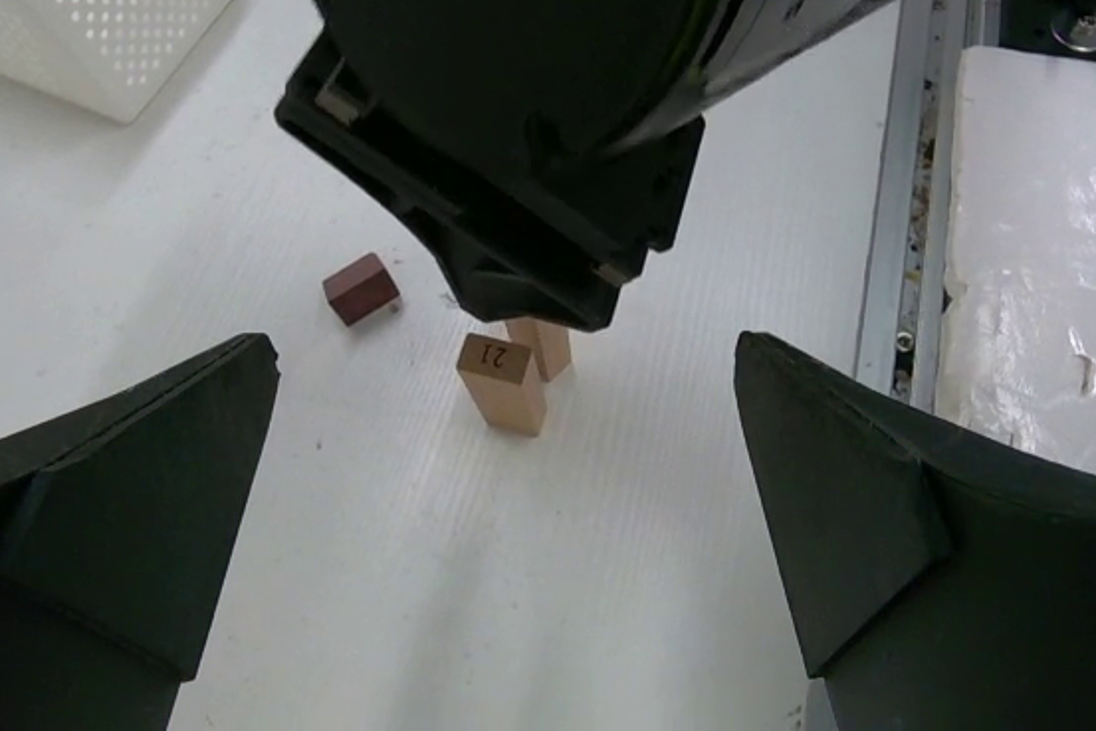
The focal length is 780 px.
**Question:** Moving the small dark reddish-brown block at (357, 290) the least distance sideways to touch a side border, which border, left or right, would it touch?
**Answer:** left

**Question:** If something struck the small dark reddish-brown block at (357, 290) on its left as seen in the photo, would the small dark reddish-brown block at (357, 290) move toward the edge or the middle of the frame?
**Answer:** the middle

